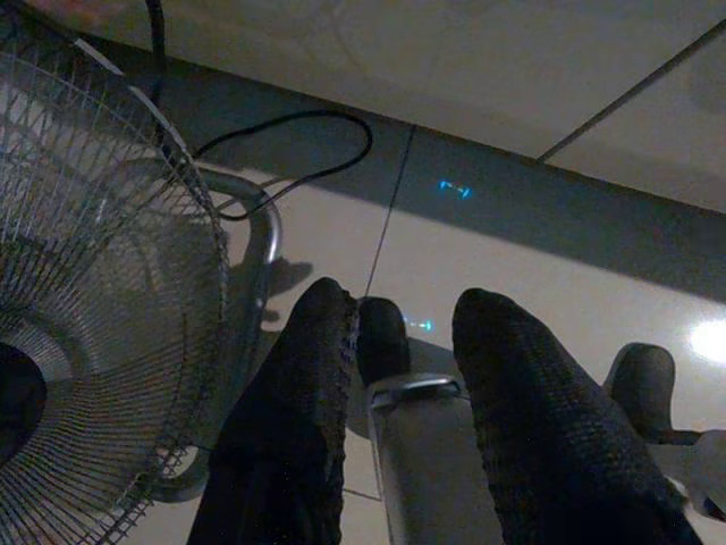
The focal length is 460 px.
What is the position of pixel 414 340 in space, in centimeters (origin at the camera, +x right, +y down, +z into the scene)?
(6.0, 8.1, 60.4)

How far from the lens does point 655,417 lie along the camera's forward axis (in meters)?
0.571

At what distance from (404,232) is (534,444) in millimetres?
544

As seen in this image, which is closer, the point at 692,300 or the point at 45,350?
the point at 45,350

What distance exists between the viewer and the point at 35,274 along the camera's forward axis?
0.311 meters

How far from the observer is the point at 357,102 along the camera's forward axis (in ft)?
1.816

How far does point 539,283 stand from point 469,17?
1.193 feet

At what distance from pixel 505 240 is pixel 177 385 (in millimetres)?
430

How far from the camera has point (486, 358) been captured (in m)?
0.078

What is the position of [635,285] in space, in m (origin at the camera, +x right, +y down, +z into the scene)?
(0.342, 0.009, 0.585)

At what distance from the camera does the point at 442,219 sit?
1.953ft

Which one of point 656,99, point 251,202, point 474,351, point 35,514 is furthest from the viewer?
point 251,202

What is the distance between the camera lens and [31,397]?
0.293 metres

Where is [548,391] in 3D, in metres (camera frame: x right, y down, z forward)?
(0.025, 0.016, 0.065)

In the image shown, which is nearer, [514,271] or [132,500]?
[132,500]

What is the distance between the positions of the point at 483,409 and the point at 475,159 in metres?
0.557

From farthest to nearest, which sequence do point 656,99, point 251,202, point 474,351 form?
1. point 251,202
2. point 656,99
3. point 474,351

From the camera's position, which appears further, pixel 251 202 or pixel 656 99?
pixel 251 202

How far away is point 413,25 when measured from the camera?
34.6 centimetres

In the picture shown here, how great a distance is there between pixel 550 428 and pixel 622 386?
61.0 centimetres

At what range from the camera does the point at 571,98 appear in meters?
0.386

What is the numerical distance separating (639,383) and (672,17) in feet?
1.483

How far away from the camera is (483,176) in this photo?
0.590 metres
